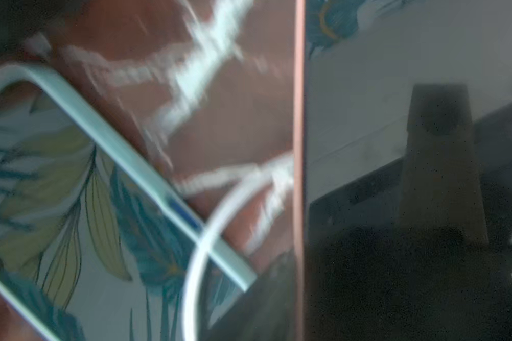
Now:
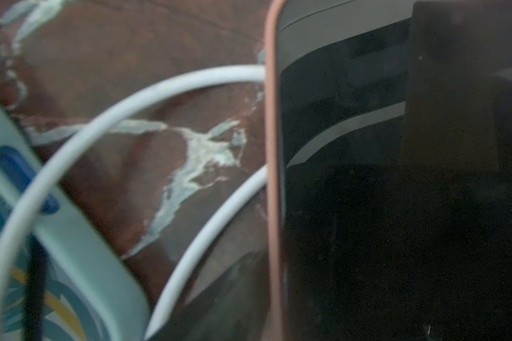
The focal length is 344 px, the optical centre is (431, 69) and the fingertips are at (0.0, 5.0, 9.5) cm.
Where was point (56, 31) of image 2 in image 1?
[188, 127]
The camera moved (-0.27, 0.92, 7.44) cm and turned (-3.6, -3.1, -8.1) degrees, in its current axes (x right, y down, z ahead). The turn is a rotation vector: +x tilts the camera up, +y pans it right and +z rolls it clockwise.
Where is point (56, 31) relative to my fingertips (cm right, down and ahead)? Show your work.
In image 1: (188, 127)
Lens distortion: small
Corrected for the turn = (188, 127) rotated by (3.6, 3.1, 8.1) degrees = (212, 71)
Parallax in x = 212 − 56 = 156 px
Pixels from centre = 212 − 431 = -219 px
Depth = (focal length × move right − pixels from centre × move ahead) ÷ parallax = (344 × (-0.27) − (-219) × 7.44) ÷ 156 = (-92.88 − (-1629.36)) ÷ 156 = 1536.48 ÷ 156 = 9.8 cm
Right of the camera = (x − centre x) × depth ÷ focal length = (56 − 431) × 9.8 ÷ 344 = -10.7 cm
Down from the camera = (y − centre y) × depth ÷ focal length = (31 − 69) × 9.8 ÷ 344 = -1.1 cm
Offset = (right, down, depth) − fingertips = (-10.7, -1.1, 9.8) − (0.0, 5.0, 9.5) = (-10.7, -6.1, 0.3) cm
Is that point where the fingertips would close? no
